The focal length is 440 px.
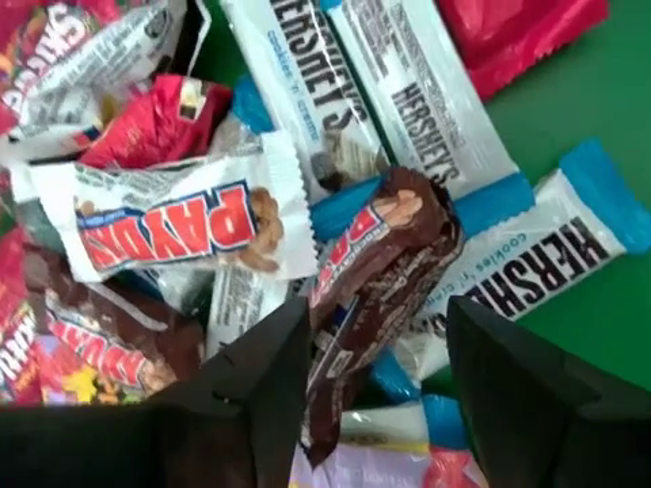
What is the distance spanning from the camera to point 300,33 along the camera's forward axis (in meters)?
0.135

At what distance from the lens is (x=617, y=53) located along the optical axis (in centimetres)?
11.5

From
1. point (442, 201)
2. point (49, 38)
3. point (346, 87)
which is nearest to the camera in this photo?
point (442, 201)

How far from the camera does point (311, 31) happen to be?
0.442ft

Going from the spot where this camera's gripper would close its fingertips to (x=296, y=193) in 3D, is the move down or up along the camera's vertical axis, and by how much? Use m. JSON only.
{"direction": "up", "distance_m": 0.033}

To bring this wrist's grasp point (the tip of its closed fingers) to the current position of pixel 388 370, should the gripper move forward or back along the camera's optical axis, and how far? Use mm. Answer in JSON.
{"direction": "forward", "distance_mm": 31}

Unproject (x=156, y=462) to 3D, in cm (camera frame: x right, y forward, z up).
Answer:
(-1.4, 3.6, -1.8)

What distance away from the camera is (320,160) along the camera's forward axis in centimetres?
13.3

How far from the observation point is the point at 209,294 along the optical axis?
0.554ft

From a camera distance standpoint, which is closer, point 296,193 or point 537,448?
point 537,448

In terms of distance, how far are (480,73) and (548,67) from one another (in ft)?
0.064

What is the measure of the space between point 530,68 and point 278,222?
84 mm

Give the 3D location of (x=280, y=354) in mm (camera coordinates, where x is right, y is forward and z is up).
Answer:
(-7, 73, -18)

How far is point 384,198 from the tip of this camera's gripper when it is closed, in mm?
31

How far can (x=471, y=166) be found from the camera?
122mm

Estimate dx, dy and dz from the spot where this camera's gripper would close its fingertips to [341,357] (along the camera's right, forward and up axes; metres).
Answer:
(-0.010, 0.010, -0.012)

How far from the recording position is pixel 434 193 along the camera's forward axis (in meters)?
0.108

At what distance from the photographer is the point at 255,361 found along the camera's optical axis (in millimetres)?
71

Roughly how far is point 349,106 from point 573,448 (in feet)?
0.344

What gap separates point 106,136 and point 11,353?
0.117 metres

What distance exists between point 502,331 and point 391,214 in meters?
0.041

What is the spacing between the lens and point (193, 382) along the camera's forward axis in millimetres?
65

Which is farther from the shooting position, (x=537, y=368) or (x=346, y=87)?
(x=346, y=87)

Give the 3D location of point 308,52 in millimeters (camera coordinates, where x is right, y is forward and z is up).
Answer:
(-5, 134, 59)

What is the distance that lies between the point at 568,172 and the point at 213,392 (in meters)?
0.106

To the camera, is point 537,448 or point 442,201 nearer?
point 537,448

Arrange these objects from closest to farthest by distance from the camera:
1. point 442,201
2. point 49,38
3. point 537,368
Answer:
1. point 537,368
2. point 442,201
3. point 49,38
